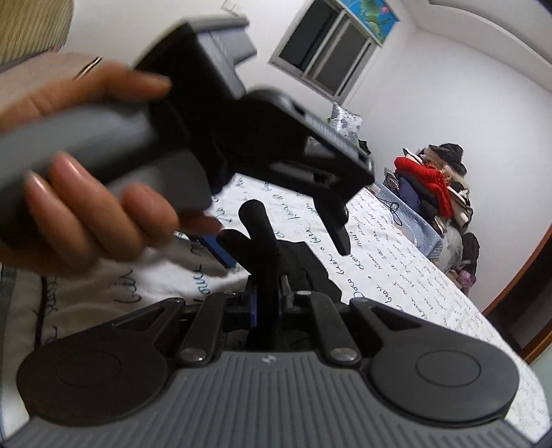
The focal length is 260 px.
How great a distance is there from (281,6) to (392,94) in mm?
1830

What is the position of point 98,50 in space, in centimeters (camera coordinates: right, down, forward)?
(-137.6, -135.1, 128.6)

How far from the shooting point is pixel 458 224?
201.1 cm

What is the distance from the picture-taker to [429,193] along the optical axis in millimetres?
1890

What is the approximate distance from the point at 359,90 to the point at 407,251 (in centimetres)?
297.9

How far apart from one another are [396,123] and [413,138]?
307 millimetres

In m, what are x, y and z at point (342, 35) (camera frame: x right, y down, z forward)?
(0.747, -2.073, 2.205)

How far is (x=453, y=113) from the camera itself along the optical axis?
2243 millimetres

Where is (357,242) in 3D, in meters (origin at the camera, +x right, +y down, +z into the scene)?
(0.124, 0.028, 0.377)

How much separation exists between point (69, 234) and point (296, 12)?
2680 millimetres

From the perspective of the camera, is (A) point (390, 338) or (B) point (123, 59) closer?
(A) point (390, 338)

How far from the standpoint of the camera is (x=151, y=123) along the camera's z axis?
11.2 cm

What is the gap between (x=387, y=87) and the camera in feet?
9.254

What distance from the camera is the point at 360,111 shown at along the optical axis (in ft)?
9.883

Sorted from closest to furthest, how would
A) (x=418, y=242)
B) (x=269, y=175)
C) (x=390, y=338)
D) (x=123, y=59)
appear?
(x=390, y=338) < (x=269, y=175) < (x=418, y=242) < (x=123, y=59)

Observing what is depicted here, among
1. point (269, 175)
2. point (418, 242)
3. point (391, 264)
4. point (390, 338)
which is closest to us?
point (390, 338)

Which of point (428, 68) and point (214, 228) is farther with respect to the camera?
point (428, 68)

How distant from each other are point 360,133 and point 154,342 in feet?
11.572

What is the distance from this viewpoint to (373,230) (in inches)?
18.85

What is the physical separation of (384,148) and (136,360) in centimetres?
332.1

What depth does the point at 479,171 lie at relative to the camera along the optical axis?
206.9 centimetres

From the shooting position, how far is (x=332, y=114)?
2614mm

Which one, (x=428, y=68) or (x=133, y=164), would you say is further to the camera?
(x=428, y=68)
